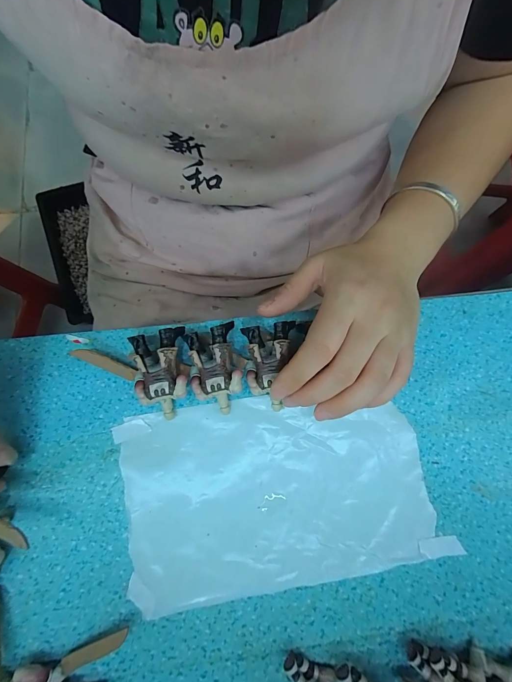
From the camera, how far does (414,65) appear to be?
17.8 centimetres

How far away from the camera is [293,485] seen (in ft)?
0.690

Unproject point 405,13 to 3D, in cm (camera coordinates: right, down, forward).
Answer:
(7.4, -16.3, 15.5)

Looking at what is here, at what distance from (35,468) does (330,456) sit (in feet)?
0.645

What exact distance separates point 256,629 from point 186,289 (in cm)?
31.2

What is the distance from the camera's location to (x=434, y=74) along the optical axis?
191 millimetres

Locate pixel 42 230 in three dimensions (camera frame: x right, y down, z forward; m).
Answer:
(-0.662, -0.344, 0.960)

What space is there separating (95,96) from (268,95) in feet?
0.345

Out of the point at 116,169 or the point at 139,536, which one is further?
the point at 116,169

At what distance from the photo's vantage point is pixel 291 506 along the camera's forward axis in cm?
20.6

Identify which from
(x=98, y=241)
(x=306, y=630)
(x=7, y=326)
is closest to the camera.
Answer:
(x=306, y=630)

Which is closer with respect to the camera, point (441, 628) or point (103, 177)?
point (441, 628)

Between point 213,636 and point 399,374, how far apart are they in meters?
0.193

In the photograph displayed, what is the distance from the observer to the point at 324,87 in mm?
178

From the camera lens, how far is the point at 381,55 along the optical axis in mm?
169

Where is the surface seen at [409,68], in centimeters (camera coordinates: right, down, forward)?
(8.8, -15.7, 17.9)

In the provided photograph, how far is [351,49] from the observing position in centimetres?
16.4

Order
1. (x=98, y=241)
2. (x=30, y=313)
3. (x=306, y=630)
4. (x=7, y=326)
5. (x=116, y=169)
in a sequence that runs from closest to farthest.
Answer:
(x=306, y=630) < (x=116, y=169) < (x=98, y=241) < (x=30, y=313) < (x=7, y=326)

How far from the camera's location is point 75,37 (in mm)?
159

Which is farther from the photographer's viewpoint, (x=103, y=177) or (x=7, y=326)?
(x=7, y=326)

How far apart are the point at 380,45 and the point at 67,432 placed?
0.297 m

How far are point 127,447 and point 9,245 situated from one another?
1135 mm

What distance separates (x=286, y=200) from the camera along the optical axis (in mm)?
305
